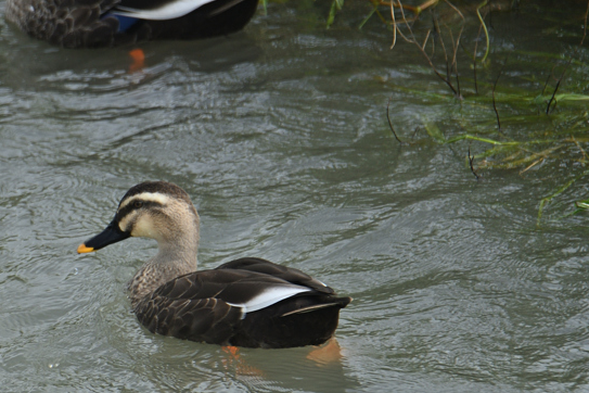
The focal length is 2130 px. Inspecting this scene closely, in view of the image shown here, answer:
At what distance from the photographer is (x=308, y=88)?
14594mm

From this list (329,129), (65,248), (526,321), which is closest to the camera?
(526,321)

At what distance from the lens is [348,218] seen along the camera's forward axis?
37.5 ft

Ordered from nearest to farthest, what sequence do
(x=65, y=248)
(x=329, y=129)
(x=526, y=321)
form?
(x=526, y=321), (x=65, y=248), (x=329, y=129)

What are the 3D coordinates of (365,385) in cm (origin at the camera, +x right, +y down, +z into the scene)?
(29, 79, 886)

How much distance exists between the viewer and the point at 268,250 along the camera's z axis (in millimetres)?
11117

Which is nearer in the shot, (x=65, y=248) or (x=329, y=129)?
(x=65, y=248)

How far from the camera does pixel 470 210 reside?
11333 millimetres

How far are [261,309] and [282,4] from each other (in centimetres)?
846

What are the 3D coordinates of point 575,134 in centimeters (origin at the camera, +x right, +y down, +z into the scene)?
(165, -36, 1255)

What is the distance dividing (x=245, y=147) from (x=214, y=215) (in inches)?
57.4

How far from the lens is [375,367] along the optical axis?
29.9 ft

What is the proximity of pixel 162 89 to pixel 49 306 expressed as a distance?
4.97 meters

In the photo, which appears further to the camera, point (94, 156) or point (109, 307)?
point (94, 156)

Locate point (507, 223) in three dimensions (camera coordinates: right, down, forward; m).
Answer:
(1.10, 0.14, 11.06)

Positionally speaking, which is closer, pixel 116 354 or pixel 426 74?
pixel 116 354

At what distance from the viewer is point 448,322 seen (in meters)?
9.60

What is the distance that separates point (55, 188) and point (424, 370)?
410 centimetres

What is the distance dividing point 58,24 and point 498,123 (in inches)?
197

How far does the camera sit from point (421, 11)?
15552 millimetres

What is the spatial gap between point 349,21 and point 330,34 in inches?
16.5

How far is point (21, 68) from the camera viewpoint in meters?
16.1

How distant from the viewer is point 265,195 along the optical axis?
12.1m
